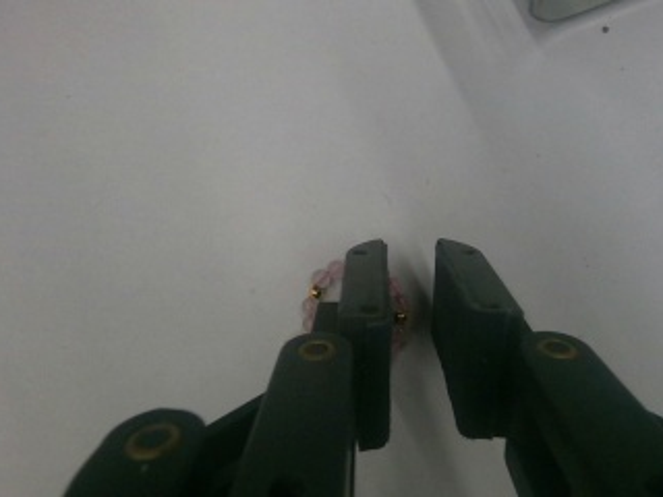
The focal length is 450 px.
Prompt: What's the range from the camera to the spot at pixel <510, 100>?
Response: 120 mm

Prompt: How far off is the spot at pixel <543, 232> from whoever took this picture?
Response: 112 mm

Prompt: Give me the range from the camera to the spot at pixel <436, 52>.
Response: 125 mm

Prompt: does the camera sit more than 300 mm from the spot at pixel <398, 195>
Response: no

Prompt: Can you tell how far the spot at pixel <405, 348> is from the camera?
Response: 110 mm

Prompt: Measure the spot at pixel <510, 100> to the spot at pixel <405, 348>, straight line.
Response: 73 mm

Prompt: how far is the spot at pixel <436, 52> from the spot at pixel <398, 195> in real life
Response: 43 mm

